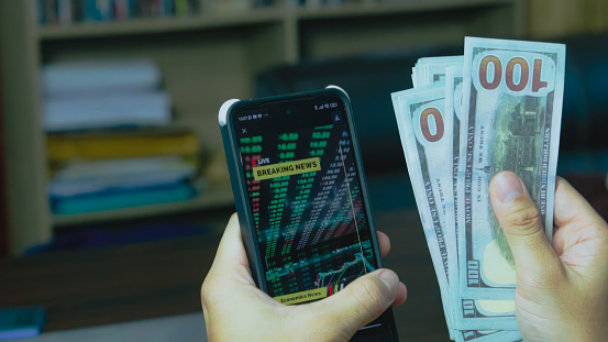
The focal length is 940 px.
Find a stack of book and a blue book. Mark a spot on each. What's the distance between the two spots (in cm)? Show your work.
Stack of book: pixel (113, 138), depth ≈ 161.2 cm
Blue book: pixel (122, 199), depth ≈ 160.9 cm
Difference in the image plane ≈ 10.7 cm
Depth difference = 161.2 - 160.9 = 0.3 cm
Total distance = √(difference in the image plane² + depth difference²) = √(10.7² + 0.3²) = 10.7 cm
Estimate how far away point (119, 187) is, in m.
1.603
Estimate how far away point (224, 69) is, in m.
1.821
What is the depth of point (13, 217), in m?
1.641
